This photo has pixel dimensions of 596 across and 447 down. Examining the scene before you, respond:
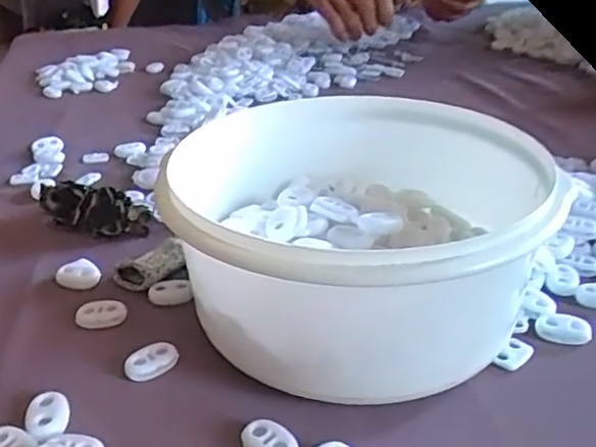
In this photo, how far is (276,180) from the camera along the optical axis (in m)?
0.316

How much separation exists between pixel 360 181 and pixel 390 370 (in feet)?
0.449

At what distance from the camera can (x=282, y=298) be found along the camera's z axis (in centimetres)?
20.2

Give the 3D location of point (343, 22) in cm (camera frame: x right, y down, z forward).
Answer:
(5.1, -22.5, 69.5)

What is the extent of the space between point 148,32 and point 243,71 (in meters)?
0.298

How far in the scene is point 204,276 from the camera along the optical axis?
22.5 centimetres

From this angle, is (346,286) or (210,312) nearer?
(346,286)

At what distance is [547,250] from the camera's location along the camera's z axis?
0.307 m

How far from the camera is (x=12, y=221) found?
0.381m

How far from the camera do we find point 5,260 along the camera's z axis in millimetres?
345

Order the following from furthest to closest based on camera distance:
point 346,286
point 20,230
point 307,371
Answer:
point 20,230, point 307,371, point 346,286

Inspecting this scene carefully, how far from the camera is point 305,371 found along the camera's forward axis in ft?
0.733

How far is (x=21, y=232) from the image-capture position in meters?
0.372

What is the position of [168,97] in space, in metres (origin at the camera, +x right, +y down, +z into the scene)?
(-0.118, -0.116, 0.568)

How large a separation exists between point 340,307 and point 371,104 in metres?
0.154

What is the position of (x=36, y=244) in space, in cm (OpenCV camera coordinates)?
(-15.1, 1.2, 35.7)

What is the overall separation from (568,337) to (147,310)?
19.1 centimetres

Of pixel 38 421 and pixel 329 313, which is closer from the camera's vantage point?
pixel 329 313

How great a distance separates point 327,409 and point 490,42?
56.3 centimetres

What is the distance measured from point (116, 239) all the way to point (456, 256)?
0.223 m

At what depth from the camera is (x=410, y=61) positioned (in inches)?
26.05

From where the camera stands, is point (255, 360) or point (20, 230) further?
point (20, 230)

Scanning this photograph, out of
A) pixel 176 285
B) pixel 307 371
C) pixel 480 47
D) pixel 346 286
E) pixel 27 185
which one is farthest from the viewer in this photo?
pixel 480 47
